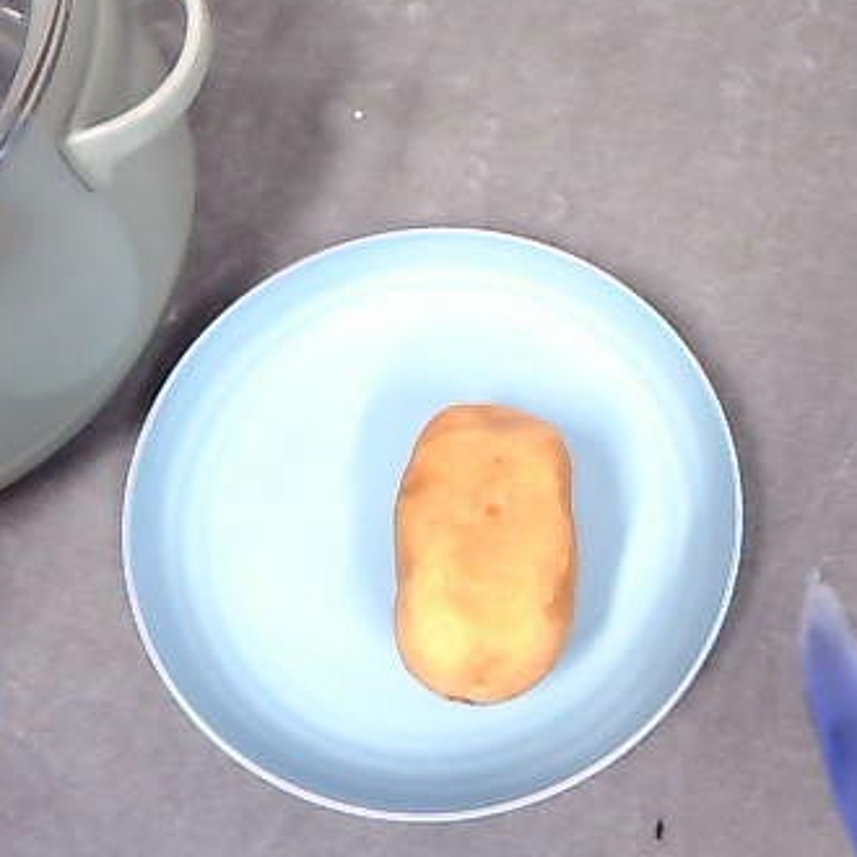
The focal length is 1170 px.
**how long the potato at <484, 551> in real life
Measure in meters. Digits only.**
0.089

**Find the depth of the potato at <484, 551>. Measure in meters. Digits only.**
0.336

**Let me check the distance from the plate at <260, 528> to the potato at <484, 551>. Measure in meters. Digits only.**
0.097

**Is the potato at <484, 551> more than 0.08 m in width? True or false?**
false

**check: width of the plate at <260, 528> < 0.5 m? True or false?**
true

